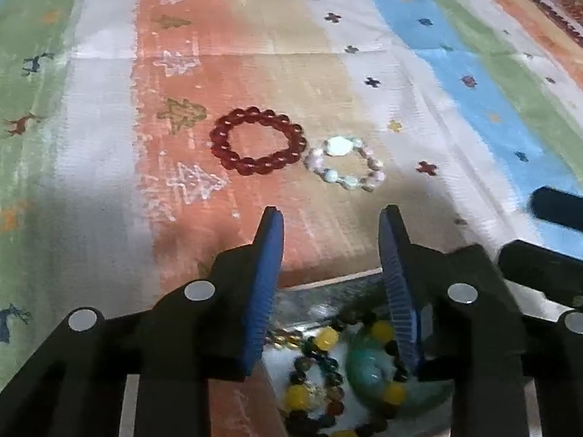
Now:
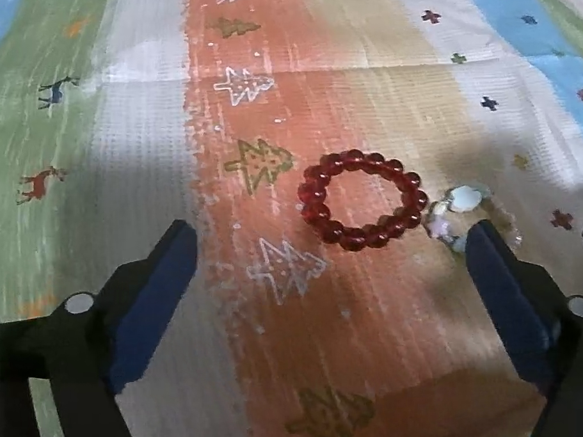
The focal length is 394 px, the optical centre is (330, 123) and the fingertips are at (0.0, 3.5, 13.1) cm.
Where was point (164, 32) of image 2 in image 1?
[119, 24]
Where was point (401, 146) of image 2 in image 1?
[292, 108]
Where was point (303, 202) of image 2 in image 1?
[212, 141]
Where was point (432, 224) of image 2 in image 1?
[309, 161]
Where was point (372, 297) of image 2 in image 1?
[257, 206]
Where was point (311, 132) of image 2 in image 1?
[223, 95]
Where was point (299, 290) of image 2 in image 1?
[203, 196]
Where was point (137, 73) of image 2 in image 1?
[98, 52]
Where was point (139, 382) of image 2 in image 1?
[85, 258]
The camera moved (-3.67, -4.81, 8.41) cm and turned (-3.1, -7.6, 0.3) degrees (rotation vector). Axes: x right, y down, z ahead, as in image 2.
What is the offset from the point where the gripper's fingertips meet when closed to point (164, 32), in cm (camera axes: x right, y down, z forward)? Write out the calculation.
In image 1: (119, 24)
Lens distortion: too large to triangulate
Estimated depth ≈ 29.6 cm
Right of the camera ≈ -13.6 cm
Down from the camera ≈ -7.4 cm
From the fingertips = (right, down, depth) − fingertips = (-13.6, -7.4, 29.6) − (0.0, 3.5, 13.1) = (-13.6, -10.9, 16.5) cm
Would closing now pinch that exact spot? no
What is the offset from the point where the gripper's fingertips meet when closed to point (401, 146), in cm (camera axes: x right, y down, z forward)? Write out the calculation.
In image 1: (292, 108)
Lens distortion: small
Corrected for the turn = (292, 108) rotated by (3.1, 7.6, -0.3) degrees = (344, 87)
Disparity in y = 87 − 146 = -59 px
Pixels from centre = 87 − 123 = -36 px
Depth = (focal length × move down − pixels from centre × move ahead) ÷ disparity = (394 × (-4.81) − (-36) × 8.41) ÷ (-59) = (-1895.14 − (-302.76)) ÷ (-59) = -1592.38 ÷ (-59) = 27.0 cm
Right of the camera = (x − centre x) × depth ÷ focal length = (401 − 330) × 27.0 ÷ 394 = 4.9 cm
Down from the camera = (y − centre y) × depth ÷ focal length = (146 − 123) × 27.0 ÷ 394 = 1.6 cm
From the fingertips = (right, down, depth) − fingertips = (4.9, 1.6, 27.0) − (0.0, 3.5, 13.1) = (4.9, -1.9, 13.9) cm
Would closing now pinch that exact spot? no
